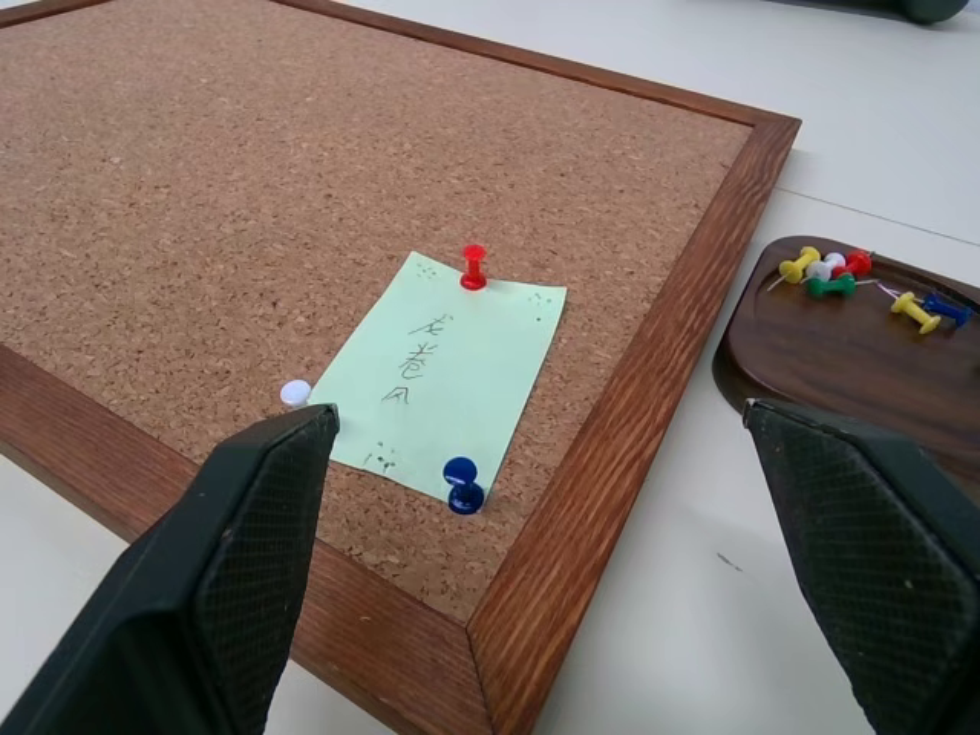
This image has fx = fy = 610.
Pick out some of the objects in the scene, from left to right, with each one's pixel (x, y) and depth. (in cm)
1. framed cork board: [201, 201], 20.4 cm
2. white push pin: [294, 394], 13.3 cm
3. light green paper note: [437, 371], 15.4 cm
4. blue push pin: [466, 496], 12.6 cm
5. red push pin: [472, 279], 17.9 cm
6. yellow push pin: [792, 271], 19.4 cm
7. white push pin: [821, 270], 19.3 cm
8. green push pin: [846, 285], 19.2 cm
9. dark wooden tray: [856, 357], 17.2 cm
10. red push pin: [858, 264], 19.9 cm
11. yellow push pin: [905, 303], 18.7 cm
12. blue push pin: [931, 303], 18.8 cm

